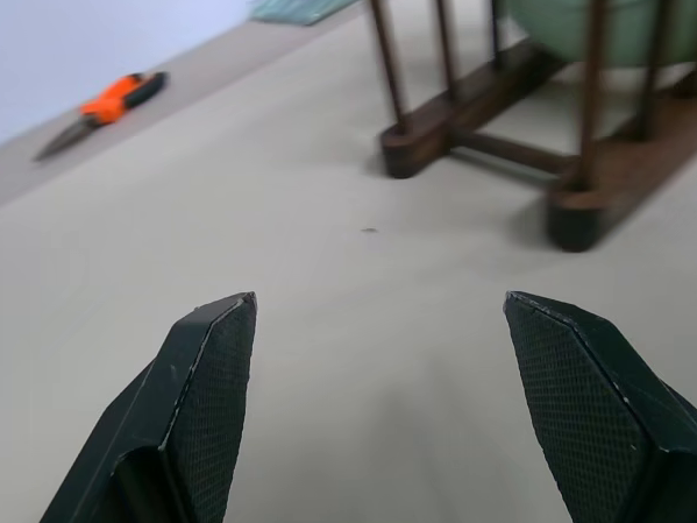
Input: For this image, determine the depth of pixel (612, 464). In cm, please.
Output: That's 6.5 centimetres.
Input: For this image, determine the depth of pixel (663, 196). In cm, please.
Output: That's 18.0 centimetres.
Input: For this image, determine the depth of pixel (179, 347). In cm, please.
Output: That's 7.1 centimetres.
